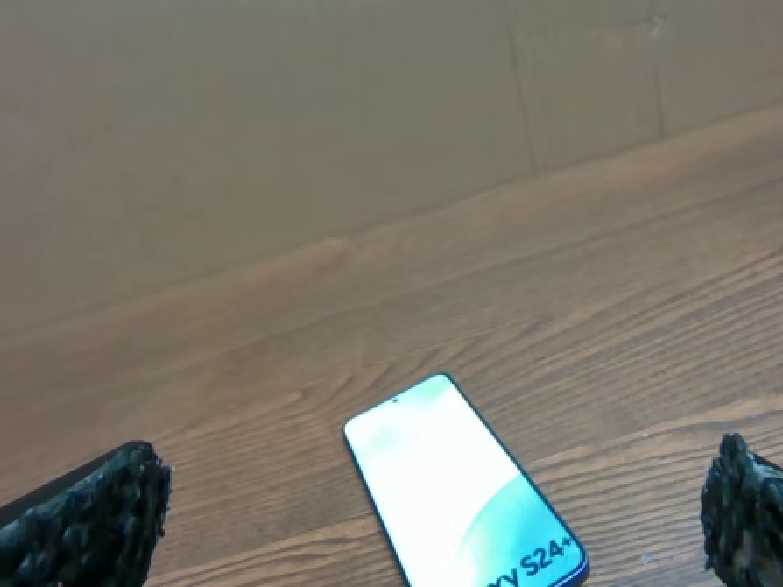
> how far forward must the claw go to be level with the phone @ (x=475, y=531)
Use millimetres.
114 millimetres
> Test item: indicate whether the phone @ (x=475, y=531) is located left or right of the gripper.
right
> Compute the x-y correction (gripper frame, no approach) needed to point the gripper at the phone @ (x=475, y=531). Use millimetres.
right 15 millimetres, down 153 millimetres
